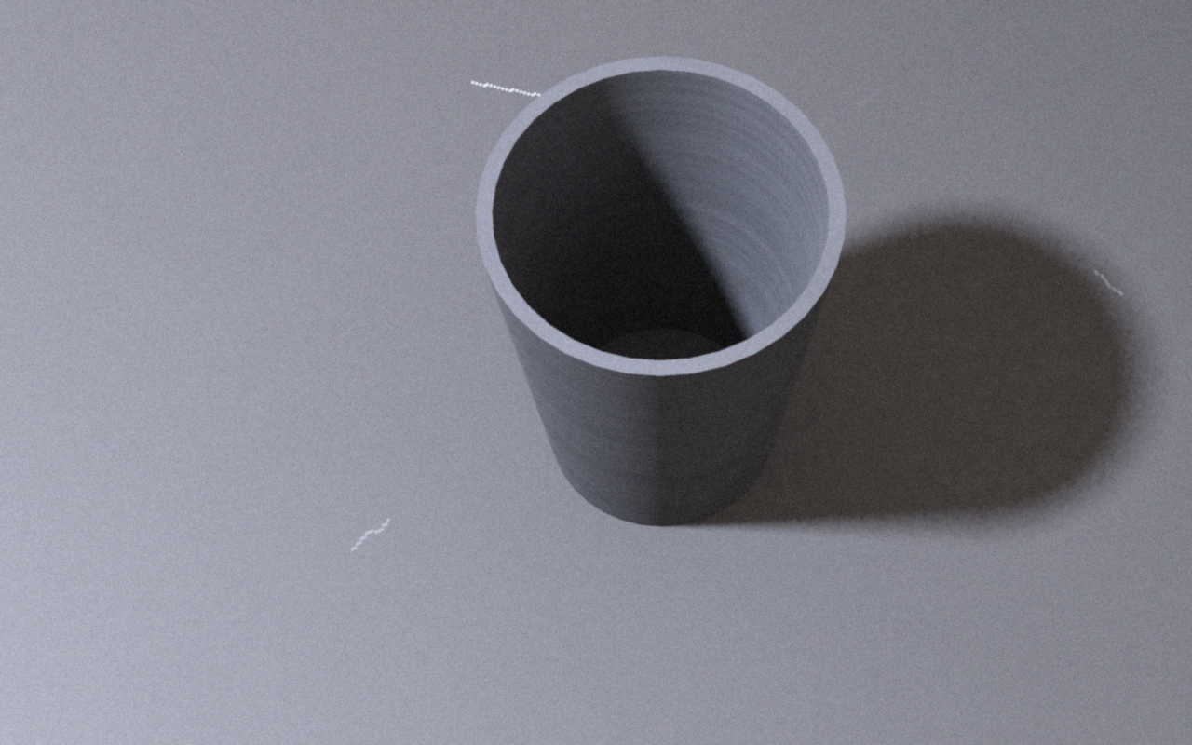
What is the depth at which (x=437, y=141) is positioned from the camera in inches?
24.14

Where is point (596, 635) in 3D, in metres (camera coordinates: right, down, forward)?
(0.000, 0.053, 0.559)

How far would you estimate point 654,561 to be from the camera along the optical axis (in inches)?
22.28

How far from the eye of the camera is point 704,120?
0.53 metres

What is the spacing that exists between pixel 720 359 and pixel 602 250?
7.6 cm

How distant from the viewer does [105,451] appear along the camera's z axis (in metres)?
0.58

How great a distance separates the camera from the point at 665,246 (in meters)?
0.56

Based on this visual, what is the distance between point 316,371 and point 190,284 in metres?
0.04

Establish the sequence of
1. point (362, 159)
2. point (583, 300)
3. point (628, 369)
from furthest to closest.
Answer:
1. point (362, 159)
2. point (583, 300)
3. point (628, 369)

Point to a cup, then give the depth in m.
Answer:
(661,268), 0.568 m

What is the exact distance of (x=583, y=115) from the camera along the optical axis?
52.3cm

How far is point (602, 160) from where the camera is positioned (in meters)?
0.54

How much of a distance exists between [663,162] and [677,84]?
0.02 m

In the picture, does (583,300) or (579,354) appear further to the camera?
(583,300)

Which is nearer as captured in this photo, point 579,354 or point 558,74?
point 579,354

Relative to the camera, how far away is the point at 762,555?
56.6 cm

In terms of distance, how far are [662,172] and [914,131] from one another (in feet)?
0.30

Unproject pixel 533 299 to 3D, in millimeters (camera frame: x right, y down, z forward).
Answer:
(-12, -14, 543)
